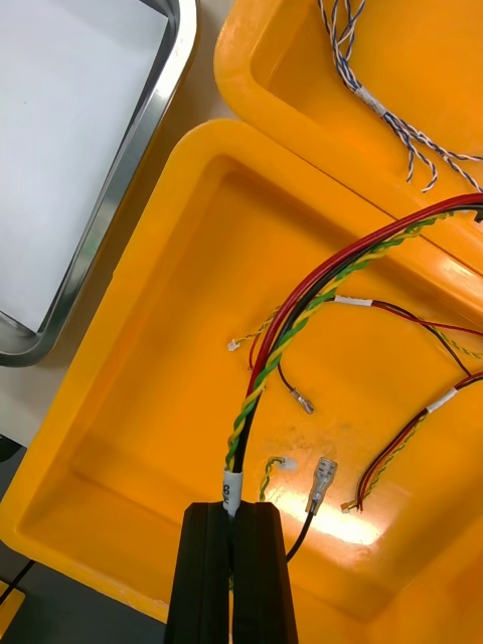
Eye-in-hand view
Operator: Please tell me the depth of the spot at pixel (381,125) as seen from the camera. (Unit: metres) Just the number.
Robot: 0.225
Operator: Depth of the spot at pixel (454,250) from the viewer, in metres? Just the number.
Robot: 0.184
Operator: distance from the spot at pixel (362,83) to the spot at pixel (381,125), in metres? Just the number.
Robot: 0.025
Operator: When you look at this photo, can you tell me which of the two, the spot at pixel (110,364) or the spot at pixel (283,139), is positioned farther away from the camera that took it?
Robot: spot at pixel (110,364)
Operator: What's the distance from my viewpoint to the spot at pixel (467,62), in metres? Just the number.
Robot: 0.212
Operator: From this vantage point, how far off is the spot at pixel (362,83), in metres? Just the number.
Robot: 0.219
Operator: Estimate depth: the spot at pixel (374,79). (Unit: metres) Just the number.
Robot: 0.218
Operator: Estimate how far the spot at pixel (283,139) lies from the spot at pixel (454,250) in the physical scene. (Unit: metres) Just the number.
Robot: 0.094
